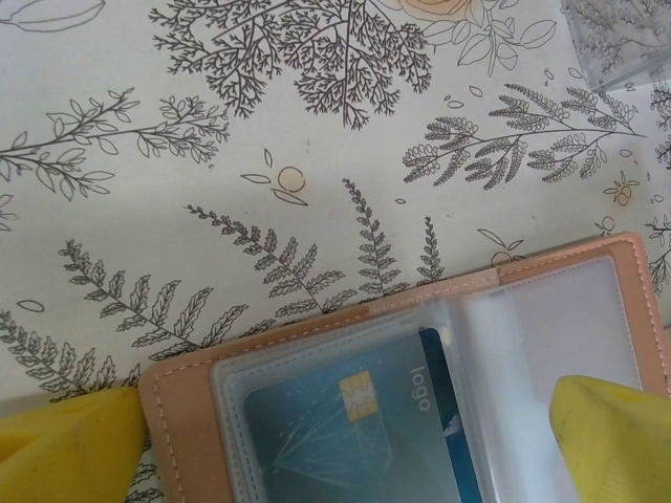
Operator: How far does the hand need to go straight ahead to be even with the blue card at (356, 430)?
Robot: roughly 0.009 meters
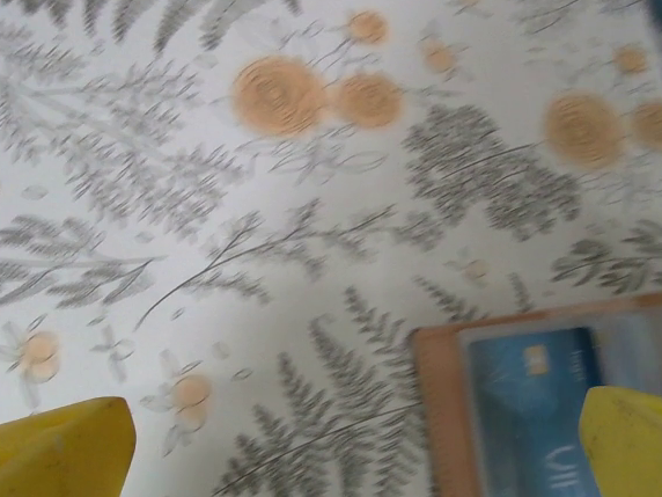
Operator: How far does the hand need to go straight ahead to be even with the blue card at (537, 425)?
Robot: roughly 0.057 meters
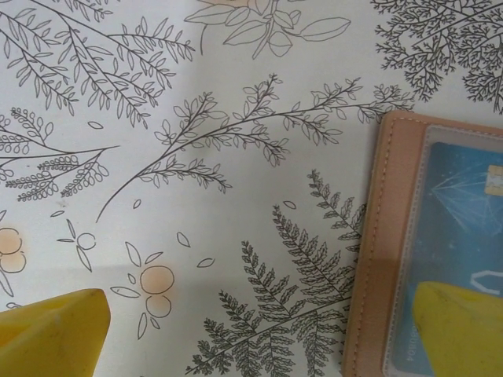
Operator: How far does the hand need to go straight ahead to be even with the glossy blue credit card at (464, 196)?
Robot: roughly 0.030 meters
